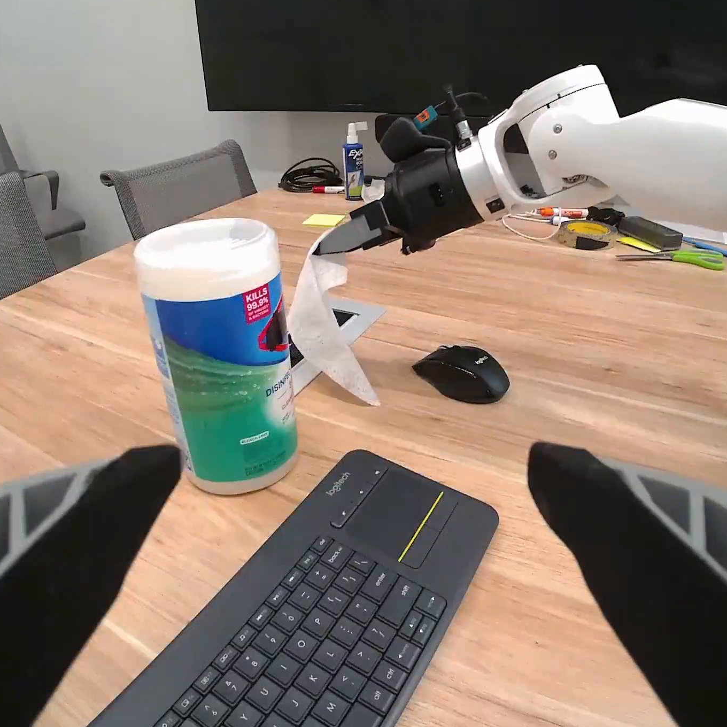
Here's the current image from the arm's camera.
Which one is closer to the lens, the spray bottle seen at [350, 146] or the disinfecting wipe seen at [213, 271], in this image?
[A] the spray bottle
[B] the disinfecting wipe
[B] the disinfecting wipe
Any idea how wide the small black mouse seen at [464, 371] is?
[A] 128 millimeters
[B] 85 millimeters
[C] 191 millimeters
[B] 85 millimeters
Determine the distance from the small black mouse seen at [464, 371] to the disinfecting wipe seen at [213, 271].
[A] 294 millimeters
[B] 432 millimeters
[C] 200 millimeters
[A] 294 millimeters
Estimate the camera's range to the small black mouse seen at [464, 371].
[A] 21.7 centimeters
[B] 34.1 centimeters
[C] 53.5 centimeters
[C] 53.5 centimeters
